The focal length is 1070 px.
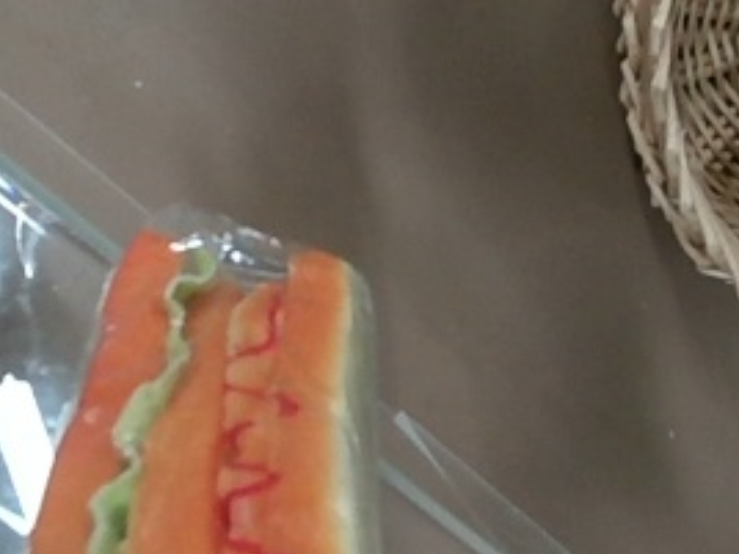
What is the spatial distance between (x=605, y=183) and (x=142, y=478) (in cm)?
27.8

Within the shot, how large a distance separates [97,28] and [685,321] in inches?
9.52

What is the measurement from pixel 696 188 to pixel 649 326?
0.086 metres

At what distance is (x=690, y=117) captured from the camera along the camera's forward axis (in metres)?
0.389

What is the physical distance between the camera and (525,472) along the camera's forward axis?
41.1 centimetres

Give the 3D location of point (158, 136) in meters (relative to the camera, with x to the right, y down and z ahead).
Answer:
(-0.073, -0.049, 0.366)

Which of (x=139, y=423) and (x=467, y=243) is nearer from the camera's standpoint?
(x=139, y=423)

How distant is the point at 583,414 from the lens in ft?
1.345

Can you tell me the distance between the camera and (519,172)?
38.9 centimetres

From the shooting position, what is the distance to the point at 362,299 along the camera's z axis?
0.611 feet

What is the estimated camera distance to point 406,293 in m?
0.390

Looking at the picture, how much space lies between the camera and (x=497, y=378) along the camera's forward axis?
1.317ft

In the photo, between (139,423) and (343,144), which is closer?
(139,423)

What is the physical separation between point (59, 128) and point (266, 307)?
0.696ft

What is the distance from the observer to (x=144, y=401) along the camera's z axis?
0.538 feet

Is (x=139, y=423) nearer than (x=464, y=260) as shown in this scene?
Yes

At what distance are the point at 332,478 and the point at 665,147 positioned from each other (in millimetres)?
215

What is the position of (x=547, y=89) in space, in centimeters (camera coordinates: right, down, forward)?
(6.4, -6.8, 38.5)

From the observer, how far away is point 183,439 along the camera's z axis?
154 mm

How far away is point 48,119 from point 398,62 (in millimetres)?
122

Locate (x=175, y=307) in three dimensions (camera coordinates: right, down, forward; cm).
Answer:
(-3.3, 0.5, 18.1)
